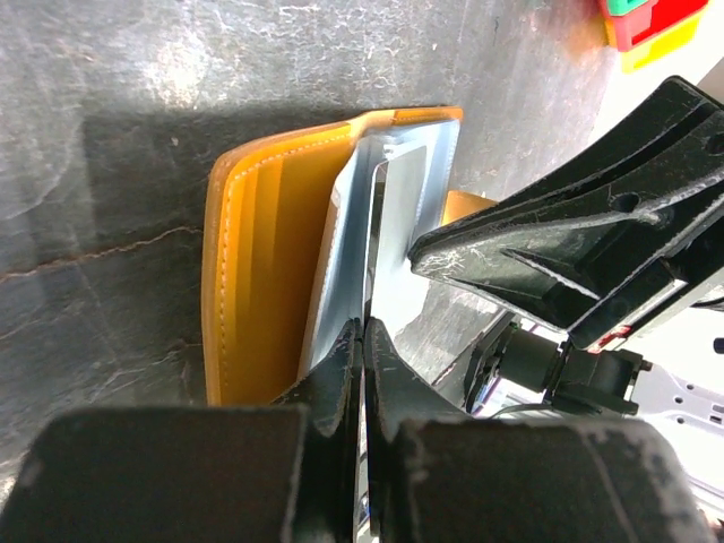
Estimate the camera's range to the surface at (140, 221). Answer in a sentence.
The surface at (140, 221) has a depth from the camera of 9.0 centimeters.
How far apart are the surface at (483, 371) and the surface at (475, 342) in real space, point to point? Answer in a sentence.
distance from the surface at (483, 371) to the surface at (475, 342) is roughly 4.8 centimeters
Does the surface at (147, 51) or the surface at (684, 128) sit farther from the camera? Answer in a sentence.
Comparing the surface at (684, 128) and the surface at (147, 51), the more distant object is the surface at (684, 128).
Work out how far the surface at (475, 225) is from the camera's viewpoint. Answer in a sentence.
Looking through the camera, the surface at (475, 225) is about 17.6 centimeters away.
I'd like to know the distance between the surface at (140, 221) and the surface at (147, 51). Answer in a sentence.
distance from the surface at (140, 221) to the surface at (147, 51) is roughly 3.2 centimeters
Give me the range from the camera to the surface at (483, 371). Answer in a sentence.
The distance from the camera to the surface at (483, 371) is 46.7 centimeters.
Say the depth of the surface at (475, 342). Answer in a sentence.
The distance between the lens and the surface at (475, 342) is 43.9 centimeters.
